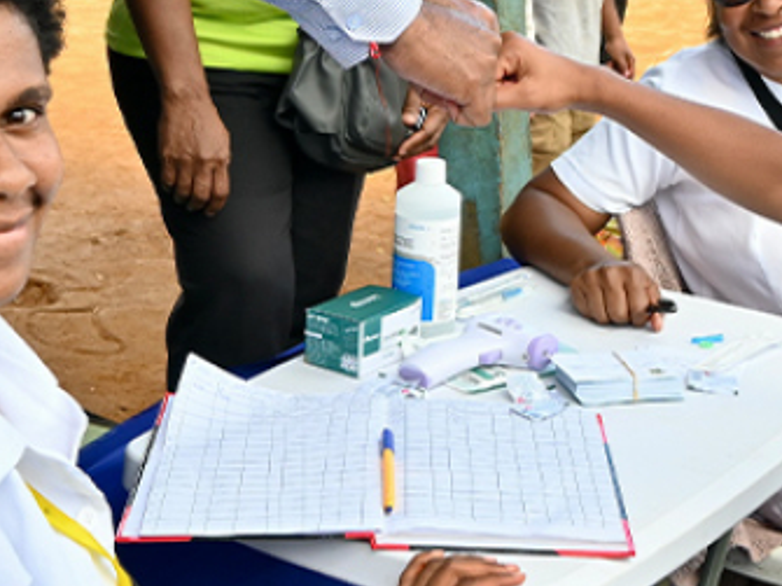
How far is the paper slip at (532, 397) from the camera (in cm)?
203.3
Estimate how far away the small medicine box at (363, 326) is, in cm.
212.1
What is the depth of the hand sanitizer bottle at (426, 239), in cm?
223.2
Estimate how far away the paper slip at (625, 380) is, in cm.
208.2
